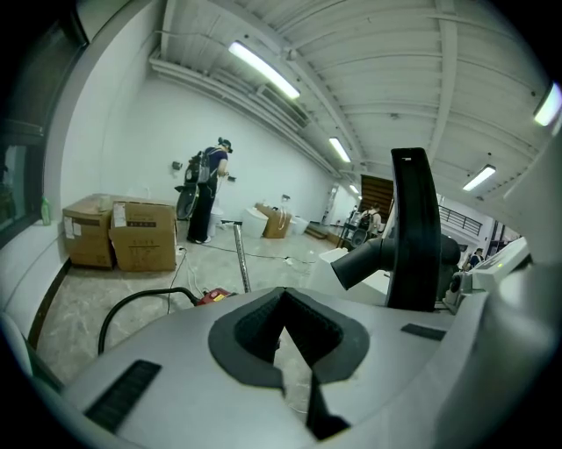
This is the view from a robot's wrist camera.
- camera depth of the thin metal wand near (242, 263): 1.9 feet.
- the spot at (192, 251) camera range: 5.0 feet.
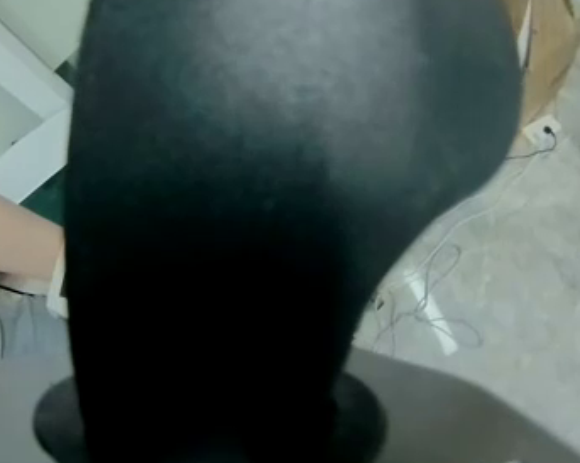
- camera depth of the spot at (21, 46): 2.0 feet.
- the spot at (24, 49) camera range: 2.1 feet.
